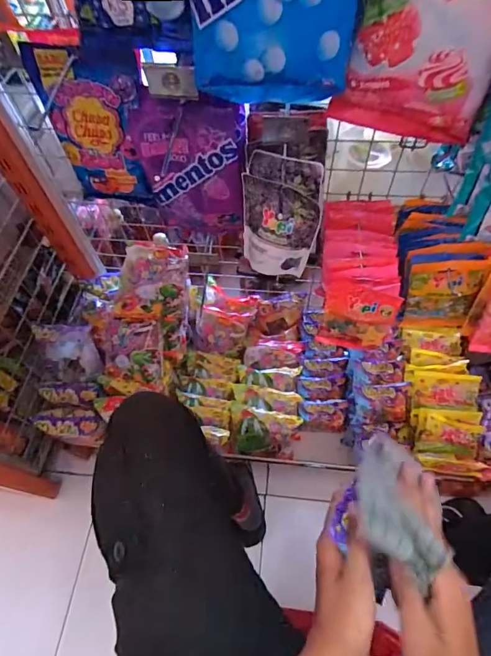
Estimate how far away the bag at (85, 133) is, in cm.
52.2
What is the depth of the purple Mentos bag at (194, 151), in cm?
52.9
